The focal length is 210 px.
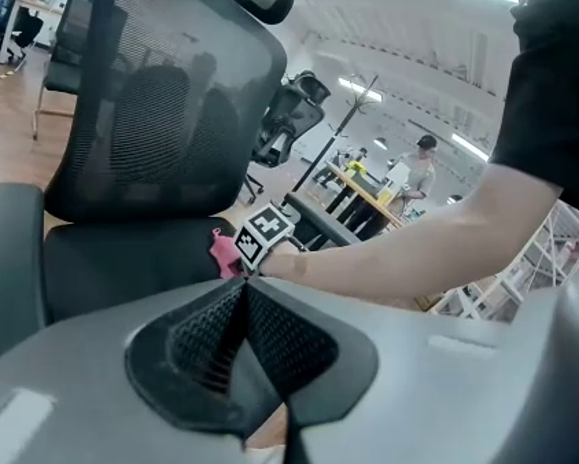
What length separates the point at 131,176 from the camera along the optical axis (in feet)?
0.978

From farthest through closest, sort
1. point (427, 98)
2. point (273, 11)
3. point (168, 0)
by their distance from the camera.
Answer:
point (427, 98) → point (273, 11) → point (168, 0)

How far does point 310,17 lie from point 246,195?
11.607 feet

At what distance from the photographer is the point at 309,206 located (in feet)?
1.582

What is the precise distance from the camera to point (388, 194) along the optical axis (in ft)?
4.965

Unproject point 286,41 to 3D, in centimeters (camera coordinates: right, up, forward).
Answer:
(11.7, 345.0, 286.9)

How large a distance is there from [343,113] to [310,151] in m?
1.194

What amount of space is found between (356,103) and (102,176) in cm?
205.1

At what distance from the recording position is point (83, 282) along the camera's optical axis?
0.226 metres

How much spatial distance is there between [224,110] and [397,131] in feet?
16.138

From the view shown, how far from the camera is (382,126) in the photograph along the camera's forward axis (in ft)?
14.104

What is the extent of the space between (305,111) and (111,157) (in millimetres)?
1446

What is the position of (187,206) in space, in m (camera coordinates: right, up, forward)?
(-0.247, 0.055, 0.463)

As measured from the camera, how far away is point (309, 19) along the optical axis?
8.607 ft

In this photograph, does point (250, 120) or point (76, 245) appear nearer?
point (76, 245)

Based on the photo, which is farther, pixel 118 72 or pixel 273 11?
pixel 273 11

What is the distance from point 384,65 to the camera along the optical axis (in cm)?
269.6

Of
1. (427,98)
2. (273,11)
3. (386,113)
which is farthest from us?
(386,113)

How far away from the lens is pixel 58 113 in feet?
2.453

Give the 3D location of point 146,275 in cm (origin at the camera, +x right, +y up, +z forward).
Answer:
(-25.2, -9.1, 32.5)

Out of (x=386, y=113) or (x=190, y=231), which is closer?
(x=190, y=231)

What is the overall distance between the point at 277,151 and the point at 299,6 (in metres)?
3.150

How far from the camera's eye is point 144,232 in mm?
380
